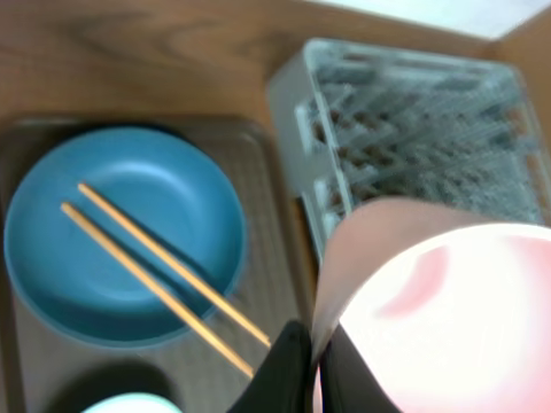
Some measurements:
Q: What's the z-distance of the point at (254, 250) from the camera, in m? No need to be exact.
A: The depth is 0.45 m.
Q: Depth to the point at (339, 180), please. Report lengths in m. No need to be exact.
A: Roughly 0.41 m.
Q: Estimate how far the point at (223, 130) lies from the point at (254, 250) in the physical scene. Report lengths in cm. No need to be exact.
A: I get 15 cm.
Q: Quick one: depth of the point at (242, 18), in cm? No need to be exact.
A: Looks like 53 cm.
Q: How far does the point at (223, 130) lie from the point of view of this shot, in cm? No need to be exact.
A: Its depth is about 47 cm.
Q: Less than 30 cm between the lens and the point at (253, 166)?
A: No.
